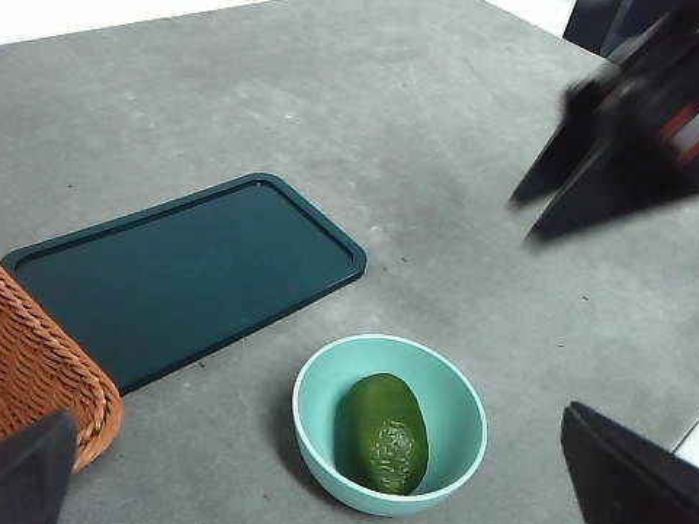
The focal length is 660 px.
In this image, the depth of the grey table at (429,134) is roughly 77.7 centimetres.
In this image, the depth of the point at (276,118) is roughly 74.5 centimetres.
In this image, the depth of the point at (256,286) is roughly 53.6 centimetres.
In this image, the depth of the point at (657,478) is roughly 9.4 centimetres.
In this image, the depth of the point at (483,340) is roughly 54.2 centimetres.
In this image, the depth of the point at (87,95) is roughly 71.0 centimetres.
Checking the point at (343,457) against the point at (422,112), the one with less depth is the point at (343,457).
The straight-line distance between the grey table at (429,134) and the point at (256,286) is 34.0 centimetres.
